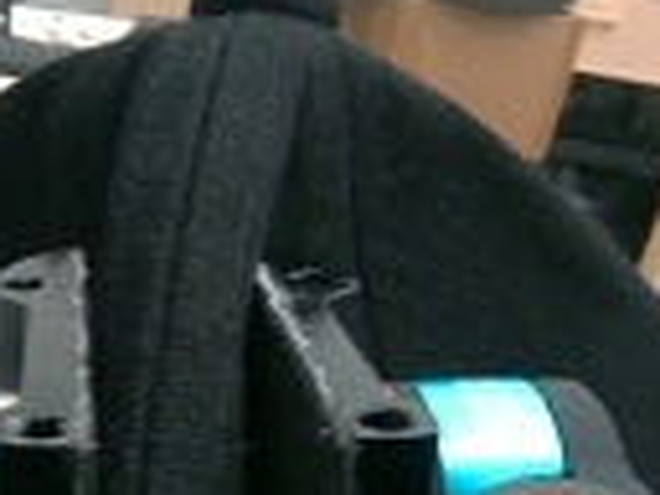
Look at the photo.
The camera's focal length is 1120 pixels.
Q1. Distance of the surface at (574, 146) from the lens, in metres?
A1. 2.547 metres

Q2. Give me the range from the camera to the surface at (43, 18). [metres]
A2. 1.631 metres

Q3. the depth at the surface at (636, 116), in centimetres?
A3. 255.6 centimetres

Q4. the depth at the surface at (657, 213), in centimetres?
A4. 259.1 centimetres

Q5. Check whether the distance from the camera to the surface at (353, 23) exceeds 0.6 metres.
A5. Yes

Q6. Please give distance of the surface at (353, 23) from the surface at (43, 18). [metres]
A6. 0.503 metres

